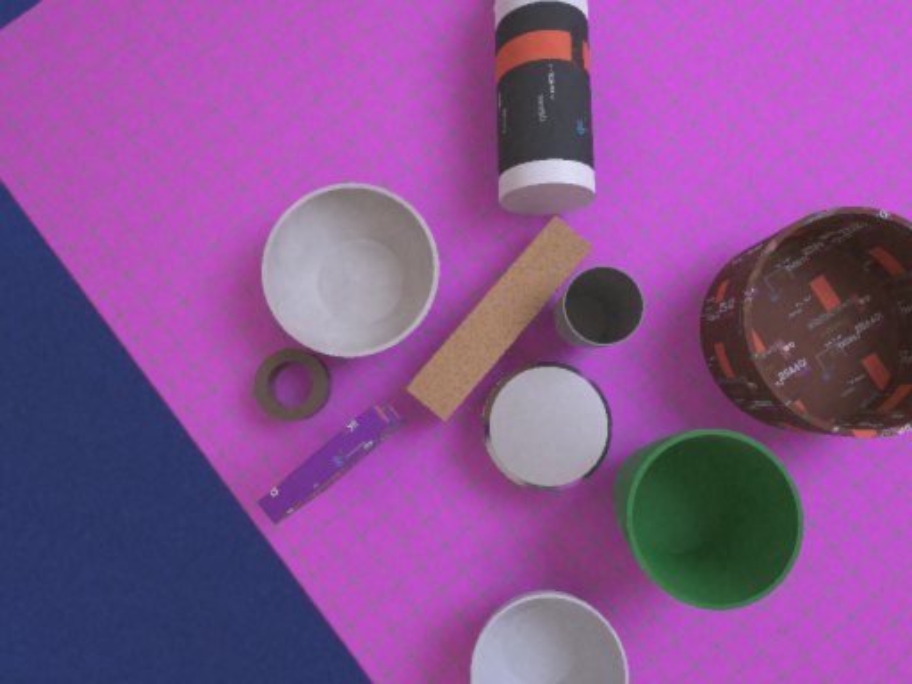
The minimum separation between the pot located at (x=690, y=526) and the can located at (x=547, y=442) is 1.4 cm.
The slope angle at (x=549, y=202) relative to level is 90°.
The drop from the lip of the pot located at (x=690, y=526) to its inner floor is 7.0 cm.
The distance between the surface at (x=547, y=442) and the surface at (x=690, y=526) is 12.0 cm.
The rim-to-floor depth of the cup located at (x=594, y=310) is 6.3 cm.
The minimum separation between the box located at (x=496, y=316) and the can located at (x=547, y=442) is 1.0 cm.
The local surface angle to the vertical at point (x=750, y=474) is 9°.
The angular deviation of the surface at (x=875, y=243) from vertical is 1°.
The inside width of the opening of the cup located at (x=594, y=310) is 4.7 cm.
